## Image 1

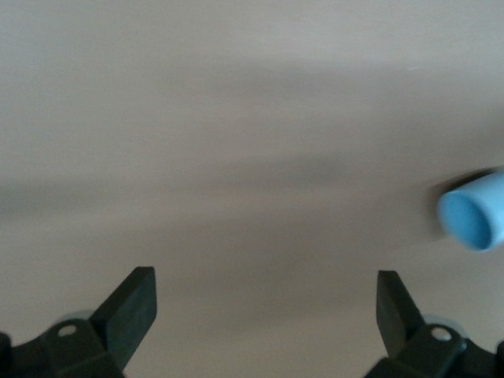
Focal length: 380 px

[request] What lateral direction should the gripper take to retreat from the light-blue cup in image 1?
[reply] left
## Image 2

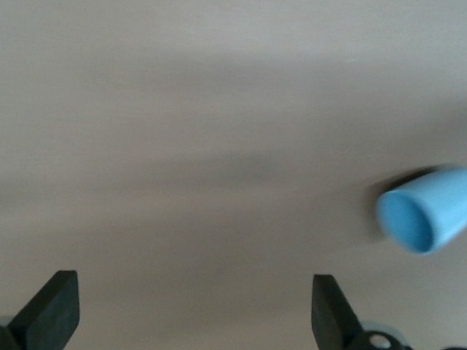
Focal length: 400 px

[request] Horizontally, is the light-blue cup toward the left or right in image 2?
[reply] right
